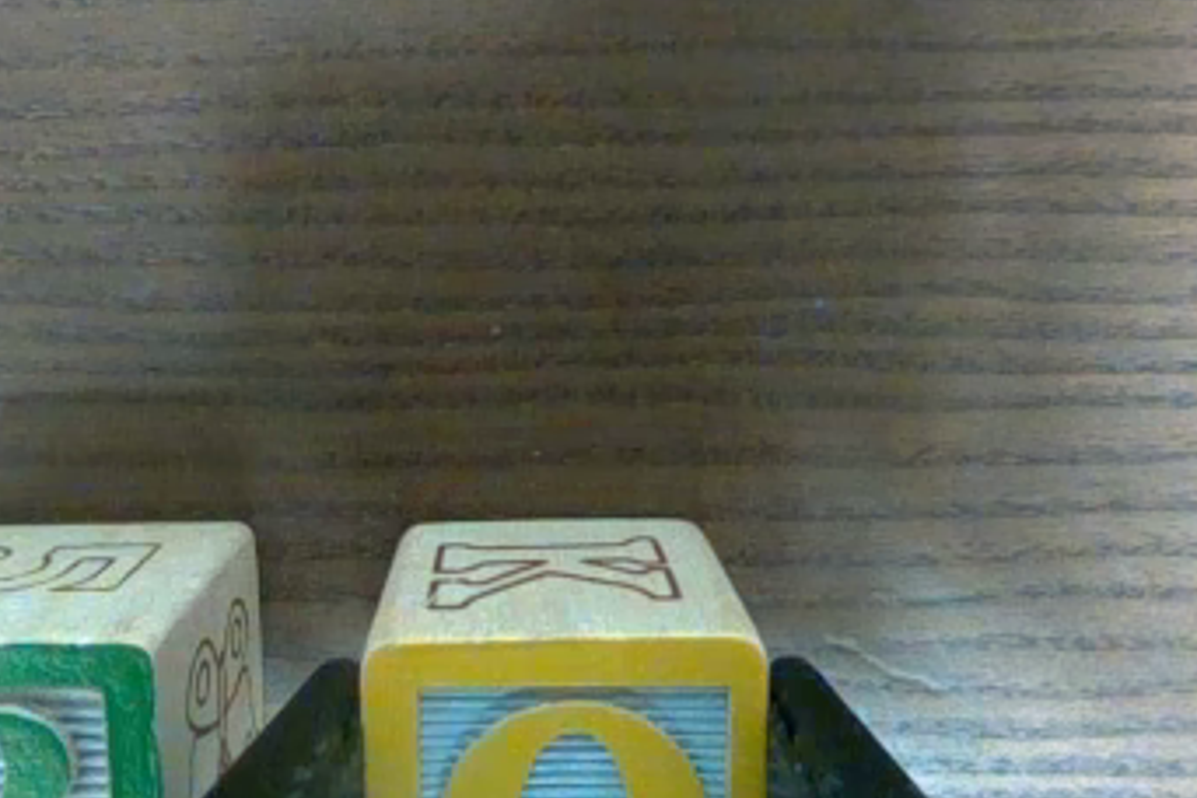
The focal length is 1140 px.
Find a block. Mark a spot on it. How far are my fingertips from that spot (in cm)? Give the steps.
Where the fingertips would meet: pixel (533, 733), depth: about 9.5 cm
Block: pixel (561, 649), depth: about 8.0 cm
Ahead = object depth - fingertip depth = 8.0 - 9.5 = -1.5 cm
Right of the fingertips: about 0.2 cm
Down from the fingertips: about -1.1 cm
Distance = sqrt(ahead^2 + right^2 + down^2) = sqrt((-1.5)^2 + 0.2^2 + (-1.1)^2) = 1.9 cm
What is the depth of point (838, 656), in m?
0.112
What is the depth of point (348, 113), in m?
0.106
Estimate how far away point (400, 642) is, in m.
0.080
